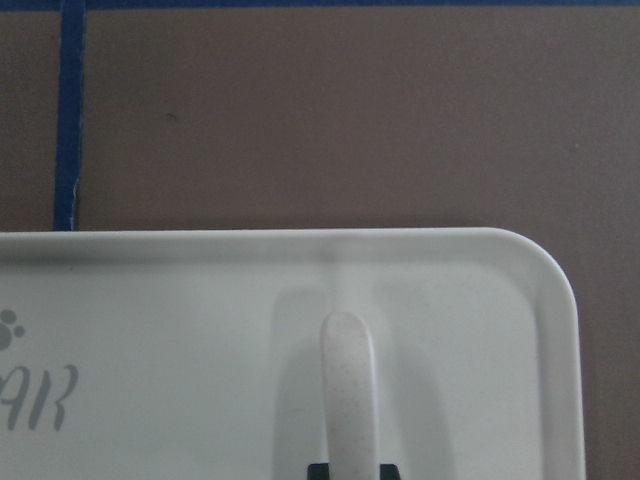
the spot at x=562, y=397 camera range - 17.5 cm
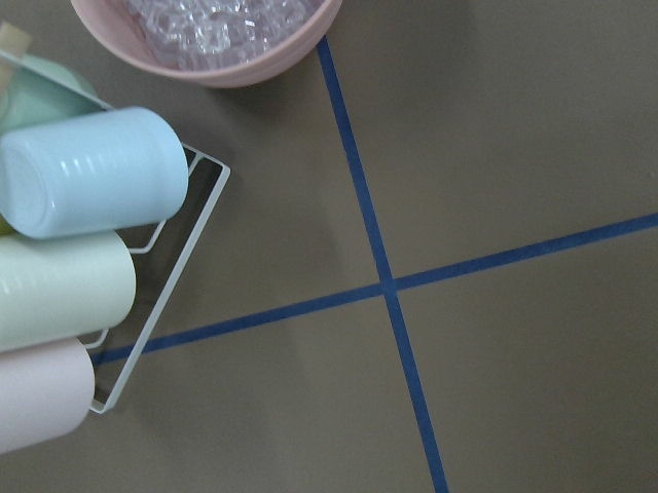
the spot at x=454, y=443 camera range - 35.5 cm
